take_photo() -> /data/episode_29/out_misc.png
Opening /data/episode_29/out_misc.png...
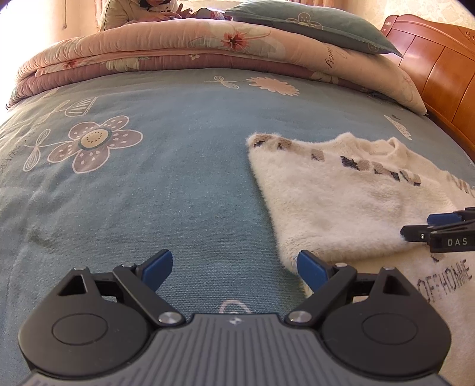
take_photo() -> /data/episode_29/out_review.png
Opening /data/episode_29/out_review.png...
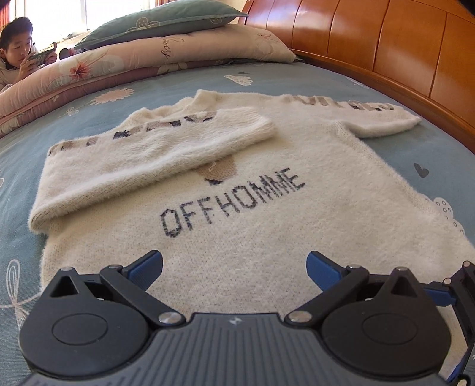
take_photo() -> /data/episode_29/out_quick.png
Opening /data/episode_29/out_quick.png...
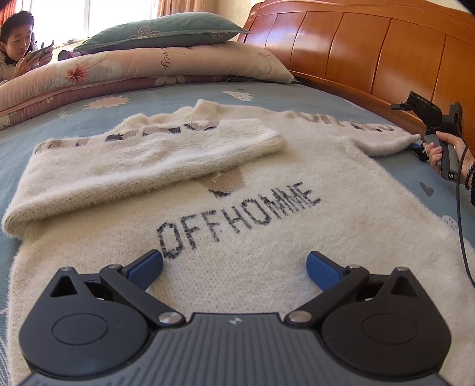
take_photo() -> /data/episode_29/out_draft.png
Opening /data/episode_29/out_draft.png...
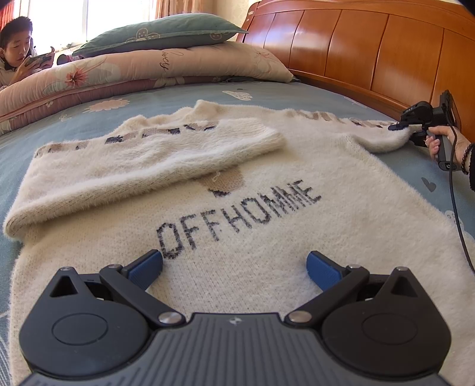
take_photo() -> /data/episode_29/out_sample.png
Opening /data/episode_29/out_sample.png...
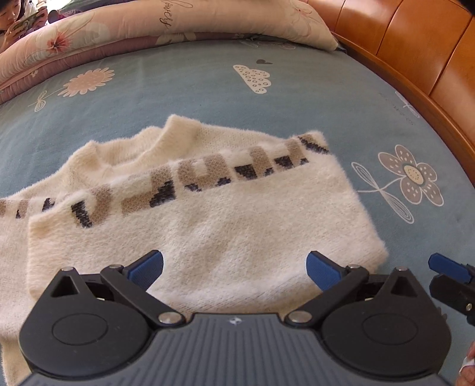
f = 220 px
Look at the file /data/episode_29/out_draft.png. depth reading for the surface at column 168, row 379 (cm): 4
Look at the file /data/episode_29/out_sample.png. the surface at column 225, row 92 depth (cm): 35
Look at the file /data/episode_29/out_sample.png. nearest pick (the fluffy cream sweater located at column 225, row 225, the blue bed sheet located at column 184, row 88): fluffy cream sweater
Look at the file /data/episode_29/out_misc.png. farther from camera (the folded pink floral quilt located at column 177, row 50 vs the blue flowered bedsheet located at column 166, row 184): folded pink floral quilt
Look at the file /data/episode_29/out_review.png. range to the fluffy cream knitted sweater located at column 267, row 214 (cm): 20
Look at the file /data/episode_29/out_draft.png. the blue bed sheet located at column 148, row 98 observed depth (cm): 56
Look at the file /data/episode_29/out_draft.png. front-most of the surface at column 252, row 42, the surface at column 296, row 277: surface at column 296, row 277
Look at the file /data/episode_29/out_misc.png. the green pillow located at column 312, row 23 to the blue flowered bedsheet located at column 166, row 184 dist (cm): 81
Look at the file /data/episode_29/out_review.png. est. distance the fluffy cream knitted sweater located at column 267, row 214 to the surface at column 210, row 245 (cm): 6
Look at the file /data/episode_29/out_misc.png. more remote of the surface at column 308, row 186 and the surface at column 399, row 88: surface at column 399, row 88
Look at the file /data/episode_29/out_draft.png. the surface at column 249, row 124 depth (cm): 31
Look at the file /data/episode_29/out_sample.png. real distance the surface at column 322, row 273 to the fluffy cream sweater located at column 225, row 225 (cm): 10
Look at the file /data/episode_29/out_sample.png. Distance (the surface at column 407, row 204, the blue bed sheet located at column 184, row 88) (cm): 42
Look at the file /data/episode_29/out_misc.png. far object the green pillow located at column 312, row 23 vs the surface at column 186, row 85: green pillow located at column 312, row 23
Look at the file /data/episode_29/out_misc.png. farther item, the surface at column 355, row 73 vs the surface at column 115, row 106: surface at column 355, row 73
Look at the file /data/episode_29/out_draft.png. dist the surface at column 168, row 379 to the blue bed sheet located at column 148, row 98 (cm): 67
